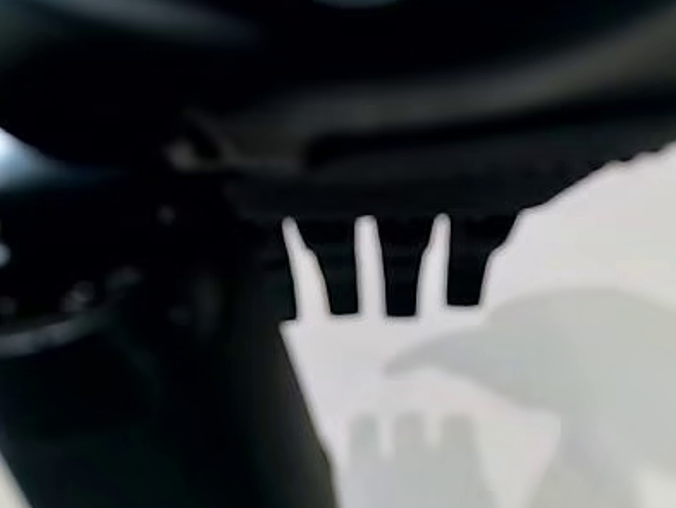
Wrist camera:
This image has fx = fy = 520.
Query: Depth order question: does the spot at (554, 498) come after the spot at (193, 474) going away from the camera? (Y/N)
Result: Y
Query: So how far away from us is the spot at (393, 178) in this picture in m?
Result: 0.064
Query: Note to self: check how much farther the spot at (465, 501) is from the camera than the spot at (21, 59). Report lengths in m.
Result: 0.154
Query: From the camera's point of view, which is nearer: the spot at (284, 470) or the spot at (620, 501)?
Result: spot at (284, 470)
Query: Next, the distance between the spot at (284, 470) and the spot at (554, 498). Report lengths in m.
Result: 0.164
